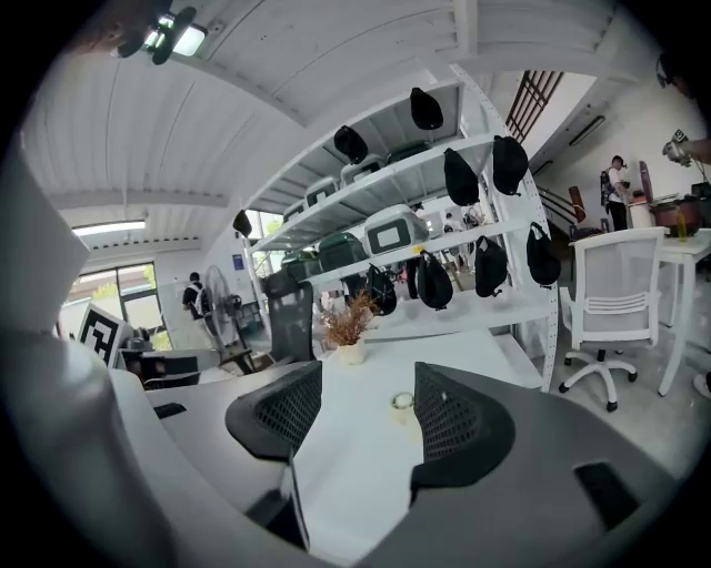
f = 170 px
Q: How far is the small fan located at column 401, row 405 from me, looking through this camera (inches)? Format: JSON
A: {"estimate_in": 11.3}
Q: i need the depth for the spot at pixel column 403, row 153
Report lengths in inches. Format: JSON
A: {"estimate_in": 32.3}
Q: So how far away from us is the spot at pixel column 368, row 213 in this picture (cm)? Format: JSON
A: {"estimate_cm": 131.9}
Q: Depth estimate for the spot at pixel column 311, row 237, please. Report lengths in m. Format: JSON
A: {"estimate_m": 1.535}
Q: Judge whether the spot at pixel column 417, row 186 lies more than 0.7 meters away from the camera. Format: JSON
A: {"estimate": true}
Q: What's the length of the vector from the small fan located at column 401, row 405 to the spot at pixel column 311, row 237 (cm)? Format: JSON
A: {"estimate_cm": 153.1}
